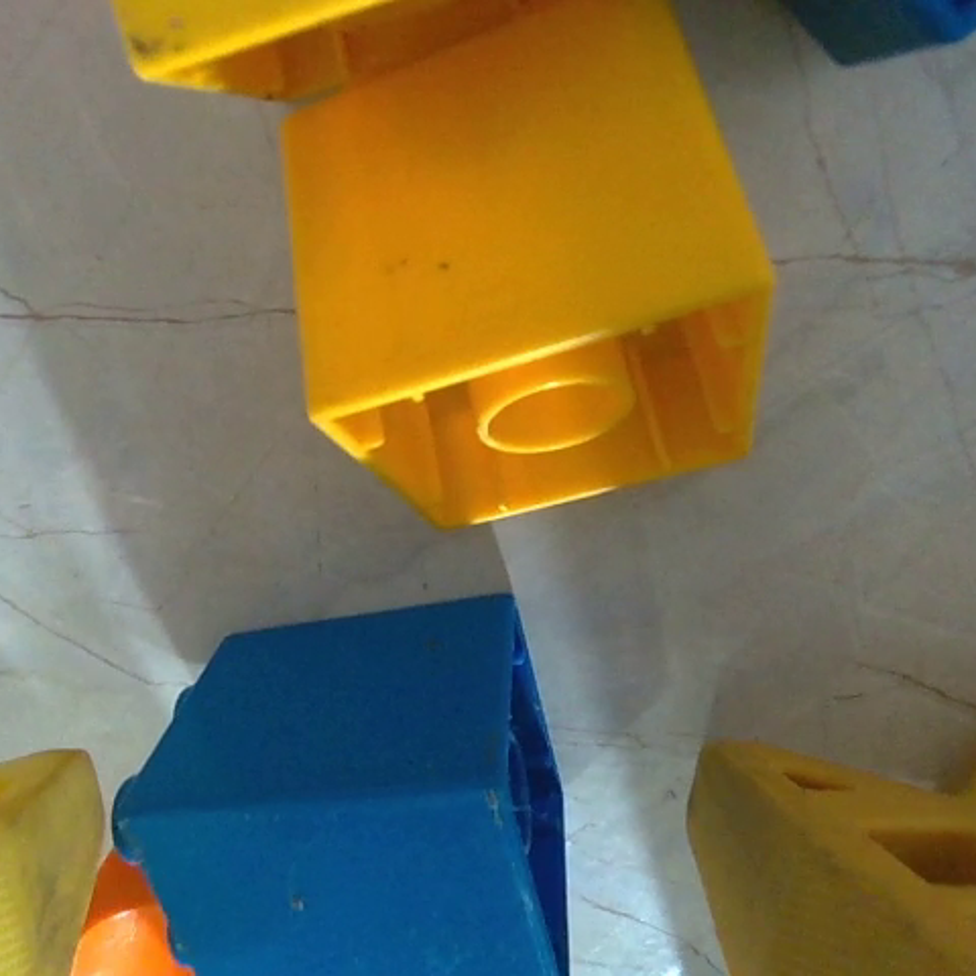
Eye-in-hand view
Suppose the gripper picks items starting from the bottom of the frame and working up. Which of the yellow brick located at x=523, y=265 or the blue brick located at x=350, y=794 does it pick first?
the blue brick
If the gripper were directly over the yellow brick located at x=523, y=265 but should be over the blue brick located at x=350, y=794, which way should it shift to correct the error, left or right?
left
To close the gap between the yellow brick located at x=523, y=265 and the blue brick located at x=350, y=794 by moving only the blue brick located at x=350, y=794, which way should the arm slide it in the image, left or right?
right
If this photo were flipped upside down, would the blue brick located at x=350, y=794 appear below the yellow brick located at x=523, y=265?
no
